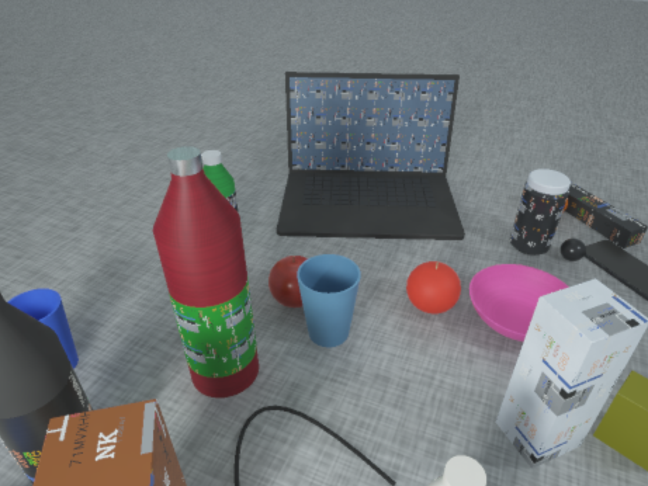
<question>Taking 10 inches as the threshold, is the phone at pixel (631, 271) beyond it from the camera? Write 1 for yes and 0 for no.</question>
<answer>1</answer>
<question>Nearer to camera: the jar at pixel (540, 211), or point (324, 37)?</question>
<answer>the jar at pixel (540, 211)</answer>
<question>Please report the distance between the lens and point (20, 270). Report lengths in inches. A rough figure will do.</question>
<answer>32 inches</answer>
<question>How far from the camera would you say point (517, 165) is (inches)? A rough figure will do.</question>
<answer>44 inches</answer>
